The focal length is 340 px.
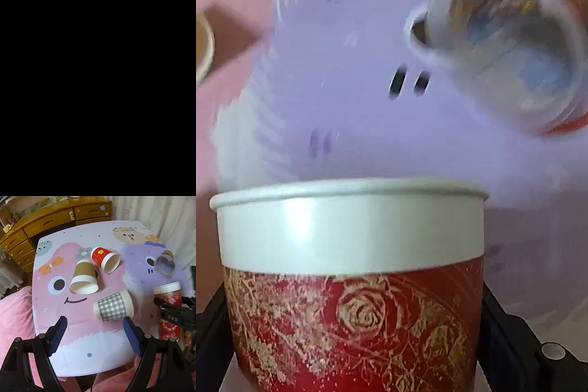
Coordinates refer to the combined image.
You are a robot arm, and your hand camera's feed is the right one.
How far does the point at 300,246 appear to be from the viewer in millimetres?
71

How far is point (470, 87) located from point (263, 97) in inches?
5.32

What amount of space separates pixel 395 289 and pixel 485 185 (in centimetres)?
13.3

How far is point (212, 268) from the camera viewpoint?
17.0 centimetres

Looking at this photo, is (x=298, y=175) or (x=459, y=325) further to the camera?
(x=298, y=175)

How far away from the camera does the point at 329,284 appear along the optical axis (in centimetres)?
7.0

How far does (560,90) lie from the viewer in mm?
160

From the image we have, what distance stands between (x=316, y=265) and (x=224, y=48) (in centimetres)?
22.6

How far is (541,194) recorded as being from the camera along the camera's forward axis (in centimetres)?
19.1

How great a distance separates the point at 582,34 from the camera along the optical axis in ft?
0.422

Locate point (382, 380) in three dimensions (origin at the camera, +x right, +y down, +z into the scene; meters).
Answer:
(-0.001, 0.043, 0.071)

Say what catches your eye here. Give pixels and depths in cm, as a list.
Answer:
- tall red cup [355, 349]: 7.0 cm

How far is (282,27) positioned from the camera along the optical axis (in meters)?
0.226

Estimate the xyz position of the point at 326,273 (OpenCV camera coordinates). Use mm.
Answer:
(-14, 17, 70)

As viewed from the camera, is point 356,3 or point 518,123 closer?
point 518,123

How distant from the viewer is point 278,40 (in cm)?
22.1

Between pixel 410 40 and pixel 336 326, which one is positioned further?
pixel 410 40
